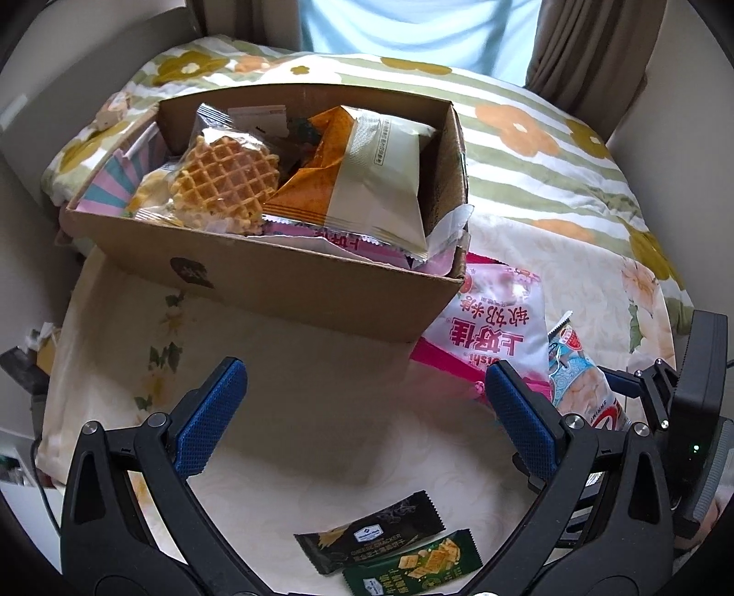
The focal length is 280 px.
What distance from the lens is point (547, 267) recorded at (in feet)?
0.808

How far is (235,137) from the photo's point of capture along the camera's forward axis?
0.620 ft

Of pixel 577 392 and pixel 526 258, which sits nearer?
pixel 577 392

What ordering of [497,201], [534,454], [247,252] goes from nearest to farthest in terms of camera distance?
[534,454]
[247,252]
[497,201]

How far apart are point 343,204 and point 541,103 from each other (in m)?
1.158

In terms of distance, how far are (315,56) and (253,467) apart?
1.185 meters

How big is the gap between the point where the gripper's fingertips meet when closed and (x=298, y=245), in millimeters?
61

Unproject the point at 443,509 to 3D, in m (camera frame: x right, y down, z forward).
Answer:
(0.055, 0.165, 0.148)

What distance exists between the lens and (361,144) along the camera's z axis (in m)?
0.153

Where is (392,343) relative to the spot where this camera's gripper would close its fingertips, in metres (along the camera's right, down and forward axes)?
(0.018, 0.012, 0.076)

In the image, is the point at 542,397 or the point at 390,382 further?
the point at 390,382

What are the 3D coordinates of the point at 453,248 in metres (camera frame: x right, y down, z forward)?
(0.041, -0.015, 0.129)

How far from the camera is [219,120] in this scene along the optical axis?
193 mm

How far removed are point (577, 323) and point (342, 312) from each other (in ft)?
0.747

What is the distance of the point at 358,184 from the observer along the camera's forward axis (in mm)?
155

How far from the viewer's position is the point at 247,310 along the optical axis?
0.692ft

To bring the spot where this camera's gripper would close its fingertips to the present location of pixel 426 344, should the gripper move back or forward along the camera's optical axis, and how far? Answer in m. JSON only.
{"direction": "forward", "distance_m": 0.043}

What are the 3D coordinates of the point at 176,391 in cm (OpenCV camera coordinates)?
(-15.4, 9.0, 17.7)

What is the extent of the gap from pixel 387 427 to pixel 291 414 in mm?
68

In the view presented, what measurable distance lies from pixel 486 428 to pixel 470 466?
1.24 inches

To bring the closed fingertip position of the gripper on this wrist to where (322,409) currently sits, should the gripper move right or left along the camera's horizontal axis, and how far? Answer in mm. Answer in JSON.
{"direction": "left", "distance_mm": 31}

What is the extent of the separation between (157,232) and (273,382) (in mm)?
130

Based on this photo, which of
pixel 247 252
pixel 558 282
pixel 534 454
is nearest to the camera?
pixel 534 454

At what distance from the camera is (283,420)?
0.176 metres

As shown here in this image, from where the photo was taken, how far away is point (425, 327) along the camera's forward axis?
0.170 metres

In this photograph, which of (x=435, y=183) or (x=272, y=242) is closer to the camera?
(x=272, y=242)

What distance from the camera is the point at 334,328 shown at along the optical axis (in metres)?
0.204
